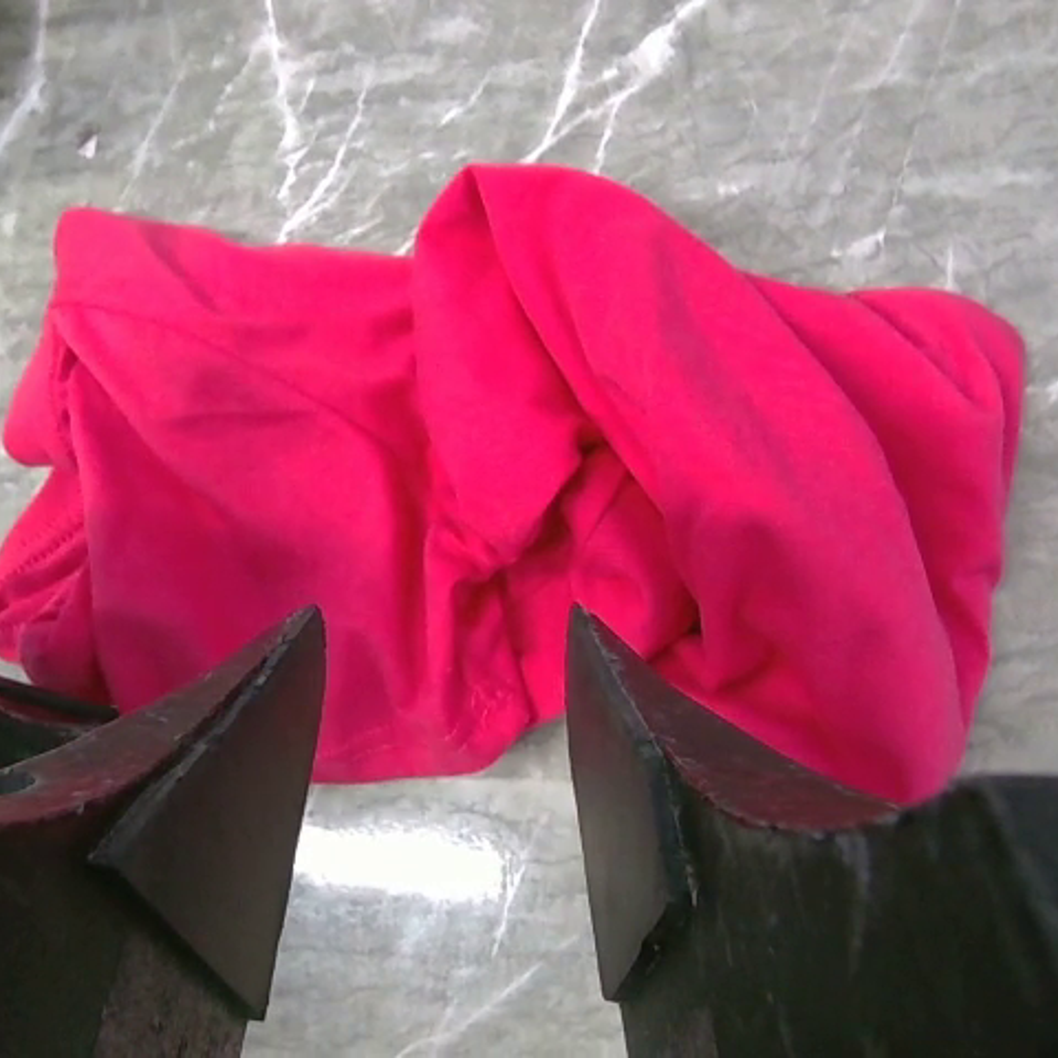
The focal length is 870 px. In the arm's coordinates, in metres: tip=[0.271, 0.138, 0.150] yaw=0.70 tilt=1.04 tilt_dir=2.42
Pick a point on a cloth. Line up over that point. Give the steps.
Cloth: pixel (530, 417)
Spot straight below the gripper: (574, 643)
Gap right in the picture ≈ -0.004 m
Gap up in the picture ≈ 0.065 m
Picture right, in the arm's axes = (cos(yaw), sin(yaw)) = (cos(0.70), sin(0.70)) = (0.765, 0.644)
Picture up, in the arm's axes = (-sin(yaw), cos(yaw)) = (-0.644, 0.765)
Move = gap right × picture right + gap up × picture up = -0.004 × (0.765, 0.644) + 0.065 × (-0.644, 0.765) = (-0.045, 0.047) m
Goal = tip + move = (0.271, 0.138) + (-0.045, 0.047) = (0.226, 0.185) m
Length of the move = √((-0.045)² + 0.047²) = 0.065 m
Lined up already (within 0.02 m)? 0.065 ≥ 0.02, so no
